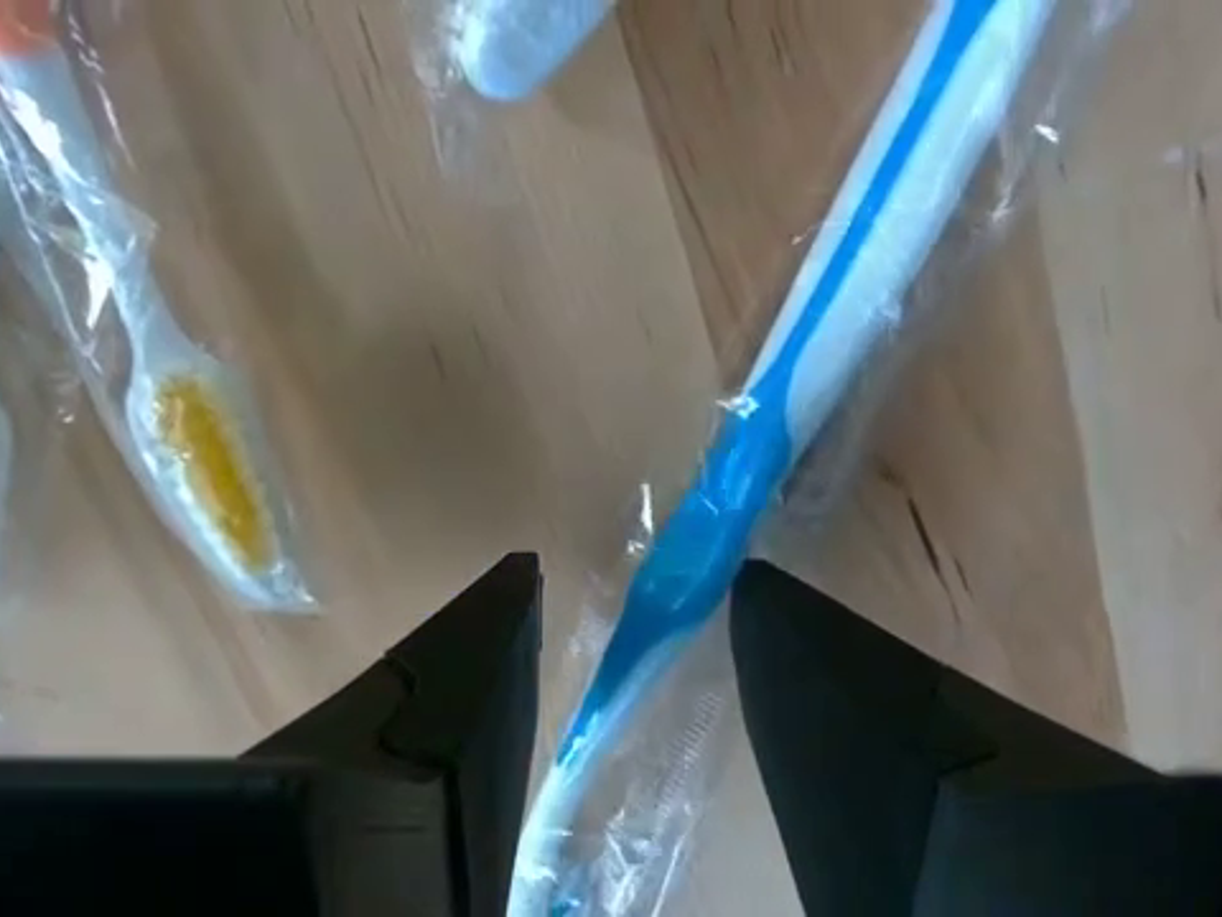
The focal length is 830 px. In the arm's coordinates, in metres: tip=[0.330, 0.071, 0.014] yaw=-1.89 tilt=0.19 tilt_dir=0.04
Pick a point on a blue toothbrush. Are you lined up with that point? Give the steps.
Blue toothbrush: at (950, 98)
Spot straight below the gripper: (643, 600)
Offset right in the picture: about 0.036 m
Offset up in the picture: about 0.064 m
Picture right, in the arm's axes = (cos(yaw), sin(yaw)) = (cos(-1.89), sin(-1.89)) = (-0.314, -0.949)
Picture up, in the arm's axes = (-sin(yaw), cos(yaw)) = (0.949, -0.314)
Move = offset right * picture right + offset up * picture up = 0.036 * (-0.314, -0.949) + 0.064 * (0.949, -0.314) = (0.049, -0.054) m
New position = tip + move = (0.330, 0.071) + (0.049, -0.054) = (0.379, 0.017) m
Distance to move = sqrt(0.049^2 + (-0.054)^2) = 0.073 m
Lined up (within 0.02 m)? 0.073 >= 0.02, so no
